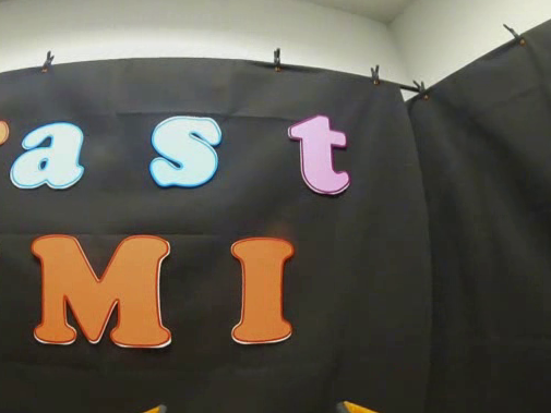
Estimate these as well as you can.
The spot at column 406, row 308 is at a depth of 0.93 m.
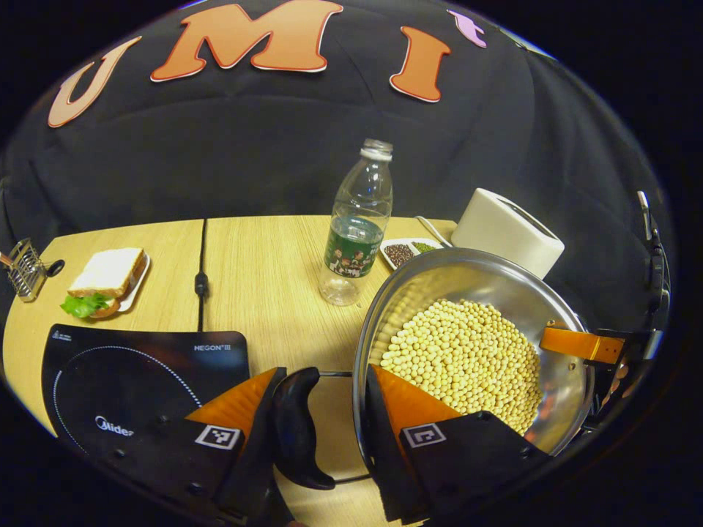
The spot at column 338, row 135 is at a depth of 0.44 m.
